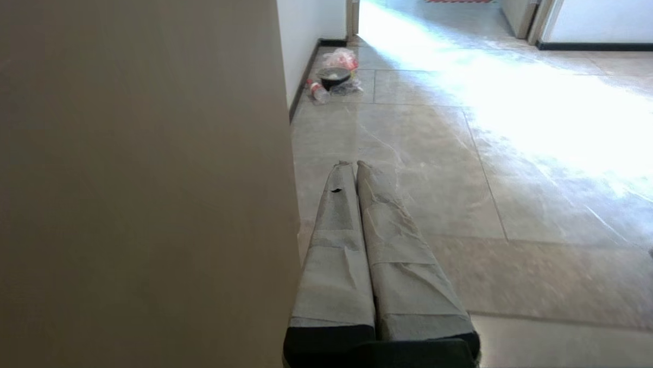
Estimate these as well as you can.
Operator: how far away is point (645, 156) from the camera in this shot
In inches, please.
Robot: About 52 in
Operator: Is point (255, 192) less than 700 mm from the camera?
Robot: Yep
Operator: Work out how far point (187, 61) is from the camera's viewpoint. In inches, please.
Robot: About 10 in
